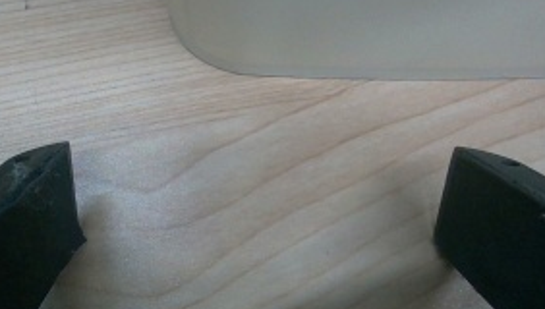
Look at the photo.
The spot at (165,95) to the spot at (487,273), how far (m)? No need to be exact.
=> roughly 0.09 m
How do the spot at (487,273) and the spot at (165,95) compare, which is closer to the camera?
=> the spot at (487,273)
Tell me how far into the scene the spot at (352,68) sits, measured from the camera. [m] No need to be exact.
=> roughly 0.12 m
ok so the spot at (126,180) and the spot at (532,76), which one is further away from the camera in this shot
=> the spot at (532,76)
